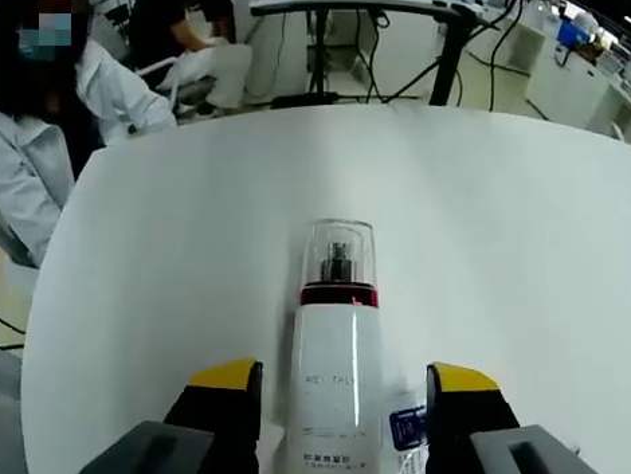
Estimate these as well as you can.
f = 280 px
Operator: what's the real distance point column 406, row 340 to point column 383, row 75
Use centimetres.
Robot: I get 175.7 cm.
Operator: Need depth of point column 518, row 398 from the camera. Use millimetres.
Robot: It's roughly 119 mm from the lens.
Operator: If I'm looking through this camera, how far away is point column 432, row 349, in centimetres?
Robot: 14.5 cm, roughly.
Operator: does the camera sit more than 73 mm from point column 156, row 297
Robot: yes
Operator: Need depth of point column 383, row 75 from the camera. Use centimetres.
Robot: Looks like 150.6 cm.
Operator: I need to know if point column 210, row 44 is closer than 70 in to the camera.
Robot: yes
